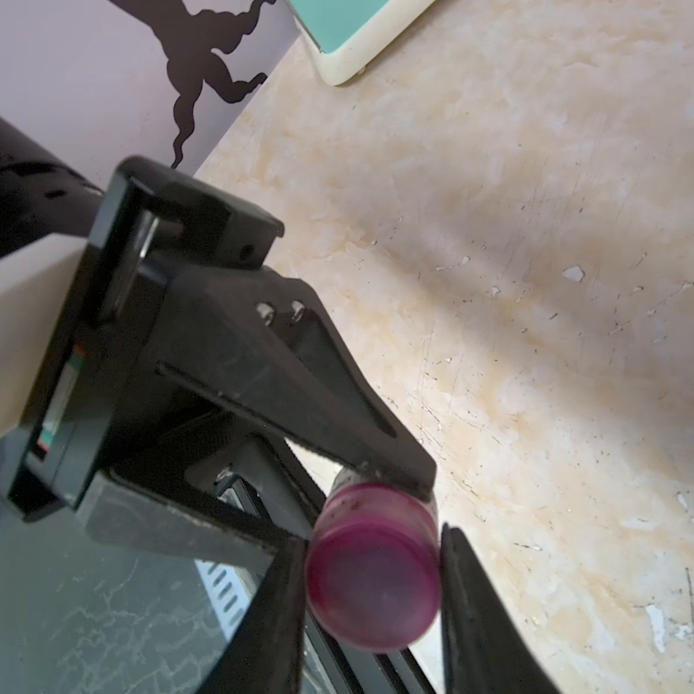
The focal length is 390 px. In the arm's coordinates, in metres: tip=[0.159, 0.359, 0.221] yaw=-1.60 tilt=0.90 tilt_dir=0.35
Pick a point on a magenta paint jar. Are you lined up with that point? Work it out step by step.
Magenta paint jar: pixel (374, 582)
Going straight down, the gripper lands at: (368, 556)
Gap right in the picture ≈ 0.003 m
Gap up in the picture ≈ -0.004 m
Picture right, in the arm's axes = (cos(yaw), sin(yaw)) = (cos(-1.60), sin(-1.60)) = (-0.029, -1.000)
Picture up, in the arm's axes = (-sin(yaw), cos(yaw)) = (1.000, -0.029)
Move = gap right · picture right + gap up · picture up = 0.003 · (-0.029, -1.000) + (-0.004) · (1.000, -0.029) = (-0.004, -0.003) m
Target = tip + move = (0.159, 0.359) + (-0.004, -0.003) = (0.155, 0.356) m
Distance to move = √((-0.004)² + (-0.003)²) = 0.005 m
Lined up (within 0.02 m)? 0.005 < 0.02, so yes
